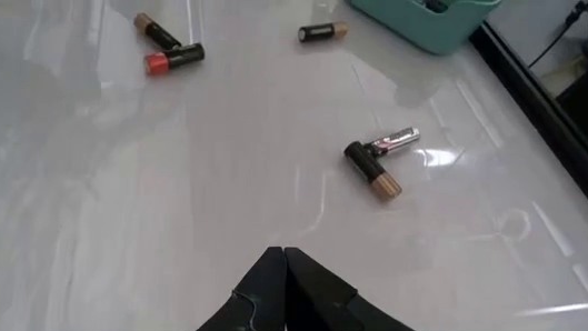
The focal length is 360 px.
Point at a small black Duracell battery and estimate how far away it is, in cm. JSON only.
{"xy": [326, 31], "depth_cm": 34.0}
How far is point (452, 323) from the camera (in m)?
0.211
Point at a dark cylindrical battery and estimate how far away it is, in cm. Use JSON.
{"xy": [385, 187], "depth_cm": 24.6}
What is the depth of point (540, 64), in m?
2.046
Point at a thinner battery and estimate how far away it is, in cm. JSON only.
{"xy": [168, 60], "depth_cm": 28.0}
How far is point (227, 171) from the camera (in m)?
0.245
